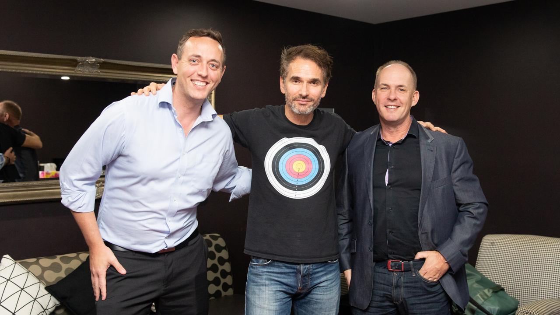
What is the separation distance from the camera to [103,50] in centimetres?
403

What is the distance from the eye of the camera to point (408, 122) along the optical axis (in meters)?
2.46

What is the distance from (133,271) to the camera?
197 cm

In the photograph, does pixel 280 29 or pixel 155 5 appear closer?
pixel 155 5

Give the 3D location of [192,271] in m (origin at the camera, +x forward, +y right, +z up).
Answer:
(2.11, -0.37, -0.49)

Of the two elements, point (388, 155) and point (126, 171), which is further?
point (388, 155)

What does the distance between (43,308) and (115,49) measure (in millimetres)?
2084

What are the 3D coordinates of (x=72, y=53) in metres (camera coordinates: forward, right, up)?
(3.88, -1.64, 0.82)

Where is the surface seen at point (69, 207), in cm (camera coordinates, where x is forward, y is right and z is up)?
(195, -83, -20)

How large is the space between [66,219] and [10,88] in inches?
42.1

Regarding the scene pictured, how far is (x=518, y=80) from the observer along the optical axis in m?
4.84

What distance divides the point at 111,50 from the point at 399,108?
105 inches

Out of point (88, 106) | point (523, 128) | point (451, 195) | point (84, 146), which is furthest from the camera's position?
point (523, 128)

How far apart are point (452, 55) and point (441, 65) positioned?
6.3 inches

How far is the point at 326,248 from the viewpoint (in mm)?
2238

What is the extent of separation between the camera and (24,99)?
11.9 feet

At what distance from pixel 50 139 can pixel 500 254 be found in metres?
3.48

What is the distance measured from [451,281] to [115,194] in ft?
5.12

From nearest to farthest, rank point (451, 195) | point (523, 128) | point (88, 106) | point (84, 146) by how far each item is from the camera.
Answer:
point (84, 146)
point (451, 195)
point (88, 106)
point (523, 128)

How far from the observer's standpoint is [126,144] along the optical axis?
6.49 feet

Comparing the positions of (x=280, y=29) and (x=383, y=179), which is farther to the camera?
(x=280, y=29)

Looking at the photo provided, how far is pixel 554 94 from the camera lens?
4625mm

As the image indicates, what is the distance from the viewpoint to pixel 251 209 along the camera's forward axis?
231 cm
